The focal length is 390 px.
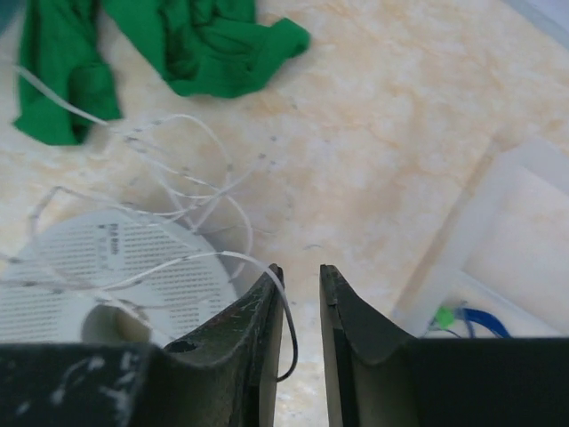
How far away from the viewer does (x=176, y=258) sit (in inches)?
12.52

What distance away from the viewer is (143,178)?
0.389 m

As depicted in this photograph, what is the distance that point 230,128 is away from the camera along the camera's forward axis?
1.288 feet

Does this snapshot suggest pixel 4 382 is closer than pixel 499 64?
Yes

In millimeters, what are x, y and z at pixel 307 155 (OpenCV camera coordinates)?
(24, -59, 391)

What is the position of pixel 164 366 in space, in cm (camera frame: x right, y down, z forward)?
(-1.2, 1.6, 4.0)

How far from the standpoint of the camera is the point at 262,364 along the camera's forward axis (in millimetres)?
92

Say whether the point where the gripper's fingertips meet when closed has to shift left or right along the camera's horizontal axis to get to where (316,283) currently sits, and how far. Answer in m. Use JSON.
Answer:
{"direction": "right", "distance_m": 0.025}

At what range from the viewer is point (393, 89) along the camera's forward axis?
1.300ft

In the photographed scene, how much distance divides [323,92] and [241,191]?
0.132 m

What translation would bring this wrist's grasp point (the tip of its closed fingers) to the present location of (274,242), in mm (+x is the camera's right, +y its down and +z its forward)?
(-17, 7, 237)

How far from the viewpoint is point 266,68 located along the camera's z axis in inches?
14.45

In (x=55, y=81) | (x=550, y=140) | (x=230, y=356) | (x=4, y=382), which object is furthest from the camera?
(x=550, y=140)

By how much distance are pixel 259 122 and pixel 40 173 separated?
0.714 ft

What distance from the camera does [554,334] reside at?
1.233 ft

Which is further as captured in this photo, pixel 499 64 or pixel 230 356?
pixel 499 64

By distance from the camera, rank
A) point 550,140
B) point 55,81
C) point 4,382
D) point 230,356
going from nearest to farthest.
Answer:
1. point 4,382
2. point 230,356
3. point 55,81
4. point 550,140

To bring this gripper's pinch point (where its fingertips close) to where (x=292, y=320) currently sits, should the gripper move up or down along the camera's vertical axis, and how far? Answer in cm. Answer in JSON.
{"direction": "down", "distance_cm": 8.3}

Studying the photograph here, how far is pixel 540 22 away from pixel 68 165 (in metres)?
0.523

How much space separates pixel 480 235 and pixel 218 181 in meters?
0.275

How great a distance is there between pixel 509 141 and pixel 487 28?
0.126 metres

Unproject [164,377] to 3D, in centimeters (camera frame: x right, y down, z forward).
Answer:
(-1.2, 1.7, 4.0)

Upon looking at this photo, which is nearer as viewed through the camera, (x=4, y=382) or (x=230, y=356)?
(x=4, y=382)

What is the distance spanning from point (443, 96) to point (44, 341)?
1.433 feet

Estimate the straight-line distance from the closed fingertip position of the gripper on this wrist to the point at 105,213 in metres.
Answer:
0.230

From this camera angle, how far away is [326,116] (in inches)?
15.51

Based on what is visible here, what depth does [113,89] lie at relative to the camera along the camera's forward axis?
39.1 cm
